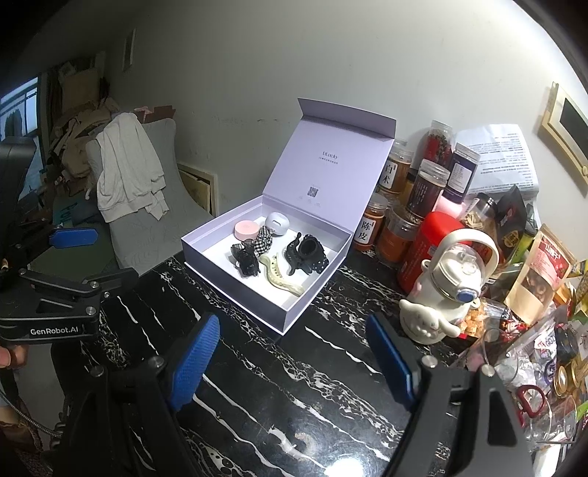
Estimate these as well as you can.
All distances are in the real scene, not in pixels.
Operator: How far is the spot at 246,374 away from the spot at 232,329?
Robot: I'd say 0.071 metres.
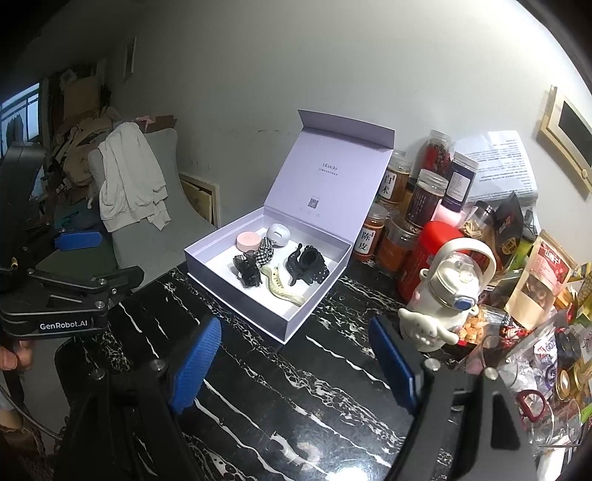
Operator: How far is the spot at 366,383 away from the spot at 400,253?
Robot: I'd say 0.264 metres.
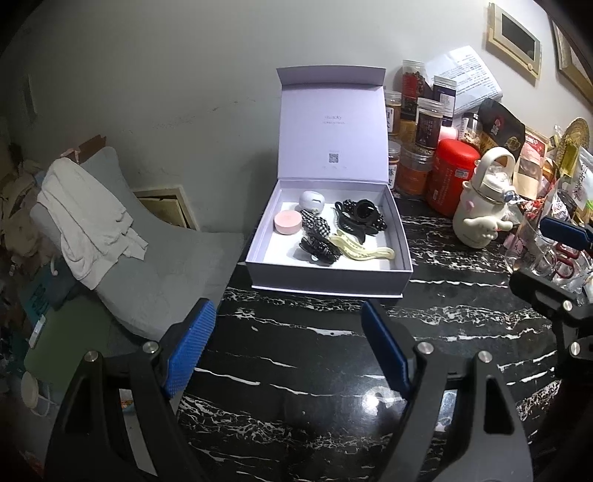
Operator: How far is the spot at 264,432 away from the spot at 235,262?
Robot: I'd say 0.617 metres.
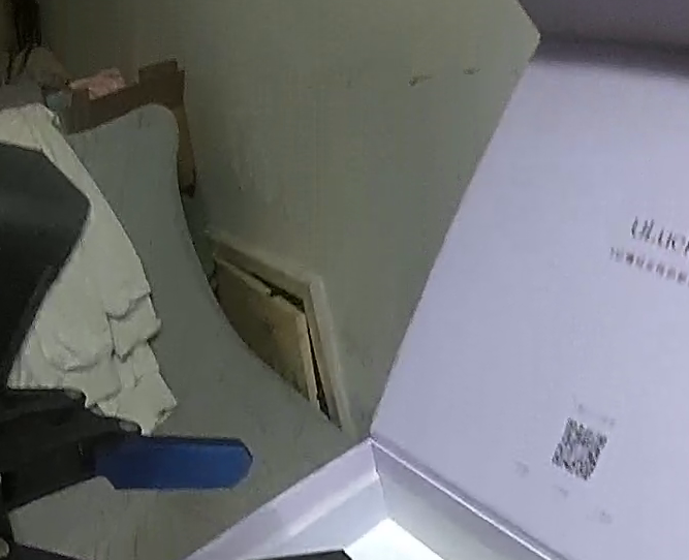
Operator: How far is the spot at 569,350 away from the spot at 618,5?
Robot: I'd say 0.155 metres.
